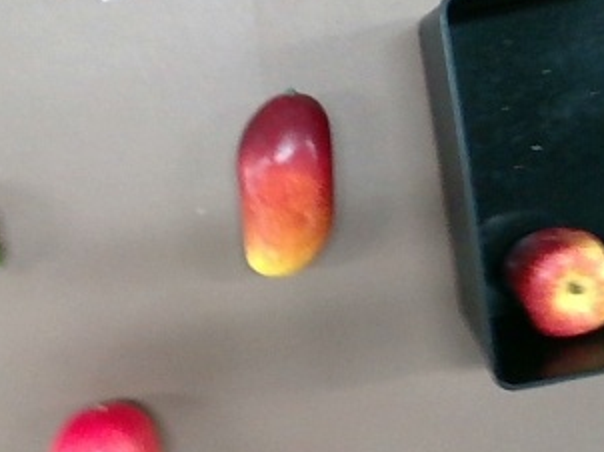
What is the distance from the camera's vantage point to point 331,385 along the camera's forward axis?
1.898 feet

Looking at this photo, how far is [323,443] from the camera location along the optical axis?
588 millimetres

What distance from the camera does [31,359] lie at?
21.93 inches

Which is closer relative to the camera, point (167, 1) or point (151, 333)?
point (167, 1)

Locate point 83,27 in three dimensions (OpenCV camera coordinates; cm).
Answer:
(-14.8, -13.4, 51.2)

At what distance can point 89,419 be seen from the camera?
0.53 m

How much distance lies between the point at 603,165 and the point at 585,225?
0.04 meters

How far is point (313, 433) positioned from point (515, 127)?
265mm

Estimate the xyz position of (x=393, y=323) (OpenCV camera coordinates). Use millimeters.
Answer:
(65, 71, 573)

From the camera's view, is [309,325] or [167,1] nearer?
[167,1]

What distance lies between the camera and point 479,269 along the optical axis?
1.567ft

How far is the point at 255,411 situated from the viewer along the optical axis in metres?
0.58

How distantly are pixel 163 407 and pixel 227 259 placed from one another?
0.409 feet

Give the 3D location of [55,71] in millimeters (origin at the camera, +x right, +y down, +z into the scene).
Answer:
(-169, -106, 516)

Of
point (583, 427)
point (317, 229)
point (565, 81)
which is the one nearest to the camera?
point (317, 229)

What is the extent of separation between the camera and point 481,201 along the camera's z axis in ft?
1.83

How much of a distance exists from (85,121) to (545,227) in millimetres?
331

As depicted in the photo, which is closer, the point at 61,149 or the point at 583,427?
the point at 61,149

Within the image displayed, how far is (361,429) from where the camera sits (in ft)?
1.93

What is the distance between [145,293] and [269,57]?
0.618ft

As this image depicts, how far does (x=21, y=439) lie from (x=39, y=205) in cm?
18.4

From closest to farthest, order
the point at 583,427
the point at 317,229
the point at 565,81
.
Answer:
the point at 317,229 → the point at 565,81 → the point at 583,427

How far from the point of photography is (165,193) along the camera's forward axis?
1.769 feet
